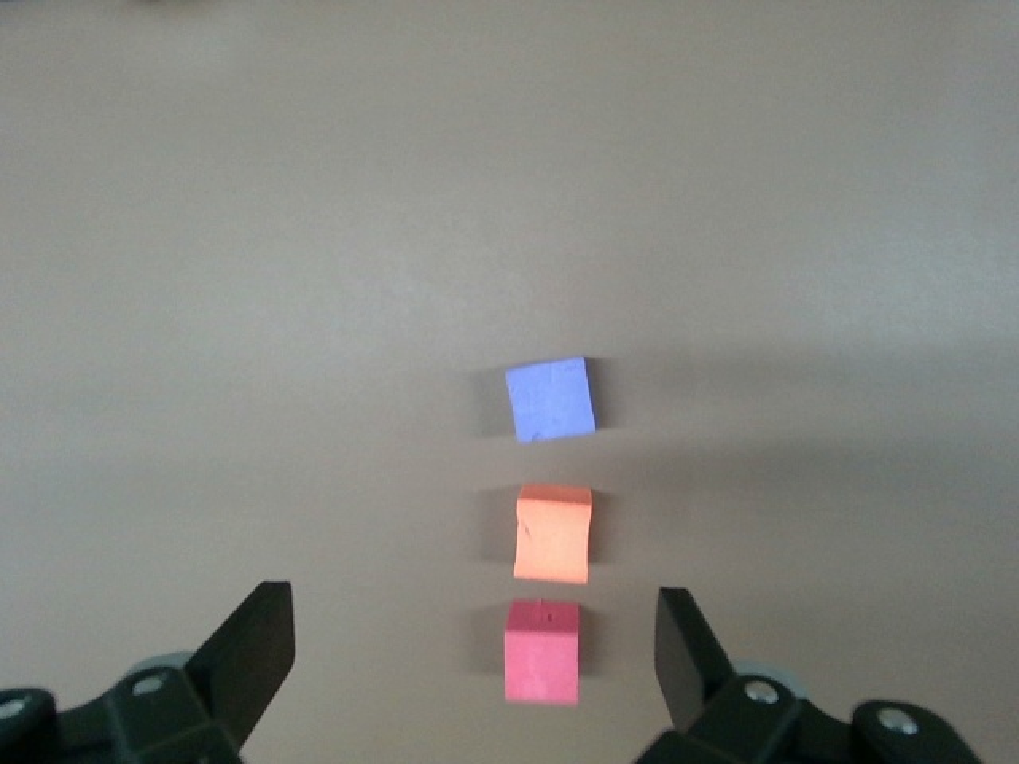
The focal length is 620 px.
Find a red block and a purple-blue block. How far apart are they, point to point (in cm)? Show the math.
Red block: at (543, 629), depth ~ 50.5 cm
Purple-blue block: at (550, 393), depth ~ 47.7 cm
Difference in the image plane ~ 19.4 cm
Depth difference = 50.5 - 47.7 = 2.8 cm
Total distance = sqrt(difference in the image plane**2 + depth difference**2) = sqrt(19.4**2 + 2.8**2) = 19.6 cm
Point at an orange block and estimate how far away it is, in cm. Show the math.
Position in the image: (553, 513)
Edges: (517, 531), (589, 536)
Apparent size = sqrt((589 - 517)**2 + (536 - 531)**2) = 72 px
Actual size ~ 5.7 cm
Distance = focal length * actual size / apparent size = 620 * 5.7 / 72 = 49.1 cm
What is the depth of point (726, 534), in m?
0.531
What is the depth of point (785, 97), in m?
0.496
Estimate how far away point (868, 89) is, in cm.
48.9
